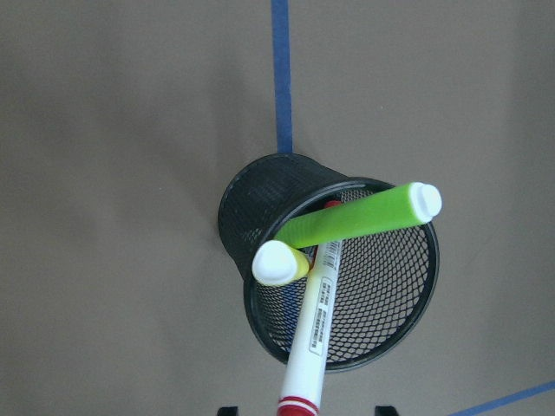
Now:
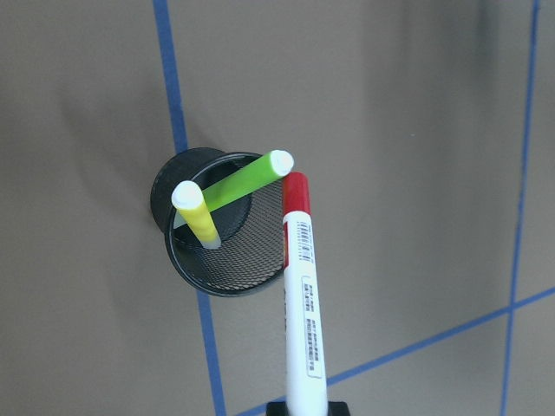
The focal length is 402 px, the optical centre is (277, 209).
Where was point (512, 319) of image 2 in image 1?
out of view
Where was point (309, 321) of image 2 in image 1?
moved
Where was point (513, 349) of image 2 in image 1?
out of view
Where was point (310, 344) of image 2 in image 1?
moved
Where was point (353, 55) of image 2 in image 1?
[494, 41]
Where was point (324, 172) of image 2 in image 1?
[443, 185]
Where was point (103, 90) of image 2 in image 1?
[191, 78]
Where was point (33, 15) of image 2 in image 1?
out of view
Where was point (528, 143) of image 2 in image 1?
out of view
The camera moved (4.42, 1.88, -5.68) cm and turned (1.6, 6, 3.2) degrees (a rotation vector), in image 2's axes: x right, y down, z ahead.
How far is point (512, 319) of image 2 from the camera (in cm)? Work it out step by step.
In image 1: out of view, so can't triangulate
Depth ≈ 49.4 cm
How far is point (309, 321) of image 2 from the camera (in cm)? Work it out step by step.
In image 1: it moved, so can't triangulate
Depth ≈ 14.8 cm
